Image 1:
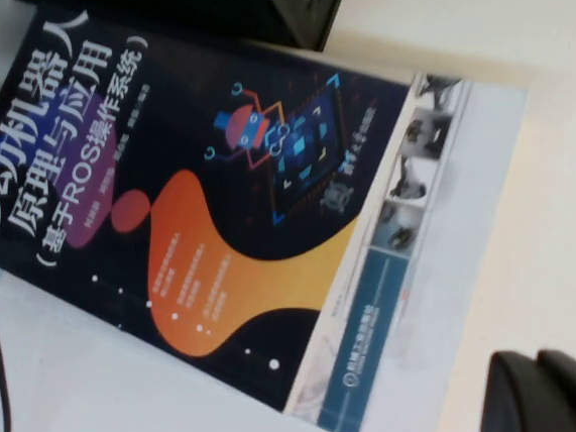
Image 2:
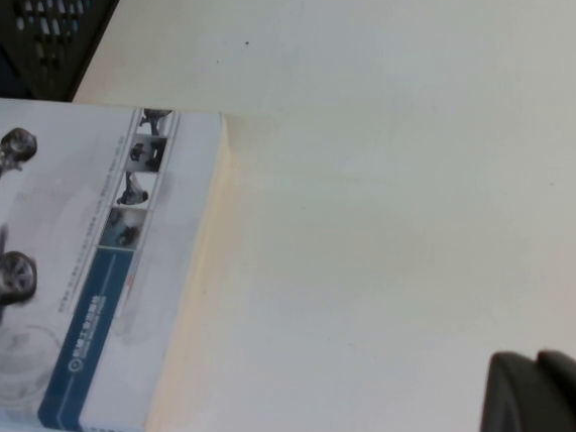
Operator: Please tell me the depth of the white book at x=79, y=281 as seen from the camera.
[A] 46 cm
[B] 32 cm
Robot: [B]
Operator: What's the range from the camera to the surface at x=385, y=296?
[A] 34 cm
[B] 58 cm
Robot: [A]
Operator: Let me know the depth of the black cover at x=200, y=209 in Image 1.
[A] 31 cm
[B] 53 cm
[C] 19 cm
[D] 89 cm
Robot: [A]
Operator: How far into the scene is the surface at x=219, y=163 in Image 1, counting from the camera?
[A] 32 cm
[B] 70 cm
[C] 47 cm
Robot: [A]
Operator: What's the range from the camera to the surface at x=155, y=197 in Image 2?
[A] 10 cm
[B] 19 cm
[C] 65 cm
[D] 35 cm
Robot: [D]
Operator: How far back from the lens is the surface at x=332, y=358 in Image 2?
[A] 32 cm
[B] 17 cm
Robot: [A]
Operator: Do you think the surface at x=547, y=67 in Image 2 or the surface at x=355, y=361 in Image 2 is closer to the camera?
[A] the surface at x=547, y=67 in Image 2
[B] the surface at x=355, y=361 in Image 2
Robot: [B]
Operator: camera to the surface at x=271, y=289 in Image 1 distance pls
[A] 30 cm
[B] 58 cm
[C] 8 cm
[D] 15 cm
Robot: [A]
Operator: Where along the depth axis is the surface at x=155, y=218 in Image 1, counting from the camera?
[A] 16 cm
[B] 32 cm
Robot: [B]
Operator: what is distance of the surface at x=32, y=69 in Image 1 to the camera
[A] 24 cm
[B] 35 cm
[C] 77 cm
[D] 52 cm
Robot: [B]
